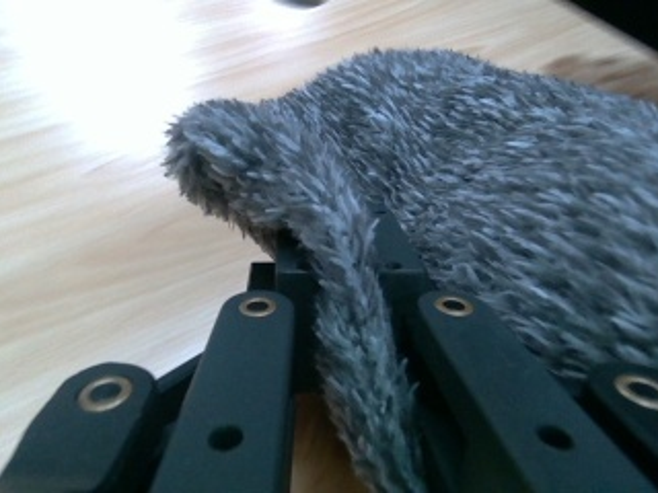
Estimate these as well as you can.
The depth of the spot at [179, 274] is 21 centimetres.
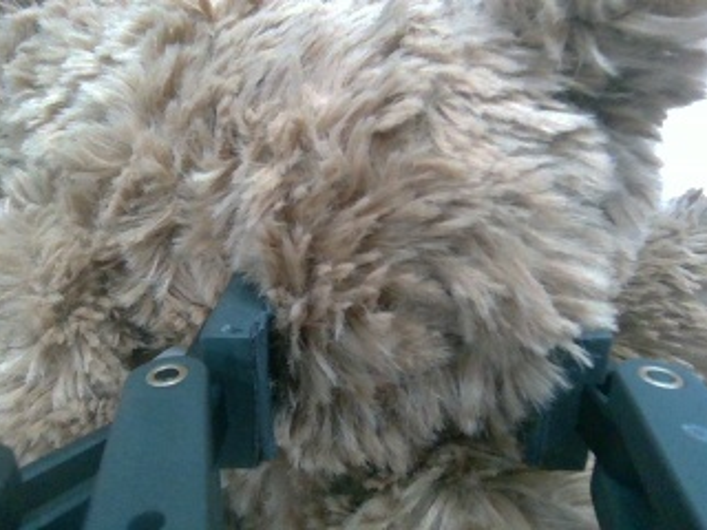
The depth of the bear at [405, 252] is 7 centimetres.
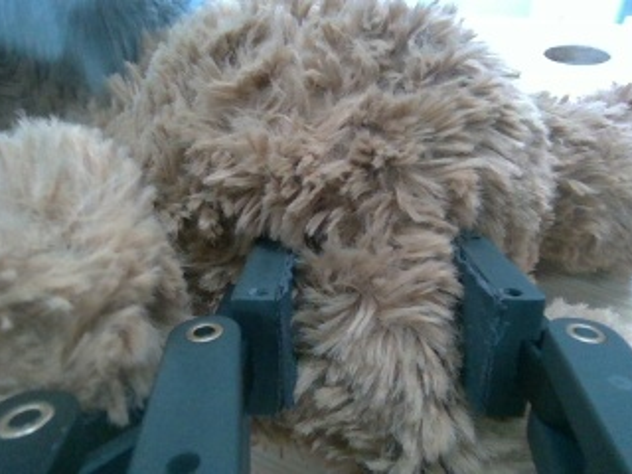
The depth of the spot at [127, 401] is 7 centimetres.
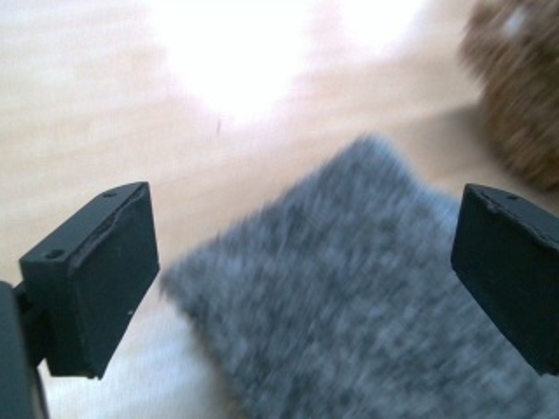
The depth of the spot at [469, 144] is 23 centimetres.
